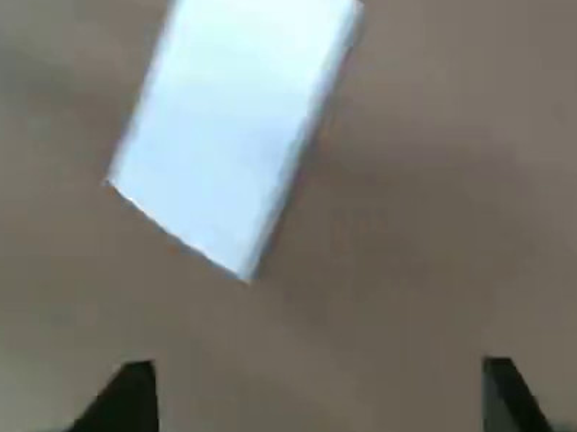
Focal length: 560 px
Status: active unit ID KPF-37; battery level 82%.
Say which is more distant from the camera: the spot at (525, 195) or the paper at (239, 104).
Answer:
paper at (239, 104)
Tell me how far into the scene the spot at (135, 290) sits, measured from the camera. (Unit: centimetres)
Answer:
47.5
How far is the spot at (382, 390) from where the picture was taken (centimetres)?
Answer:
38.3
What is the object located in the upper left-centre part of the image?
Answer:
It is a flat, rectangular, pale bluish-white object, although the blur makes its exact identity unclear.
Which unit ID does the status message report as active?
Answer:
The active unit ID is KPF-37.
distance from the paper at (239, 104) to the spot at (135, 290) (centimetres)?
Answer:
17.5
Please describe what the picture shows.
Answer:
The picture shows a blurry view of a pale, rectangular object lying on a brownish surface, with two dark gripper fingers visible at the bottom edge.
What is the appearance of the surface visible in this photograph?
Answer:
A plain brownish surface
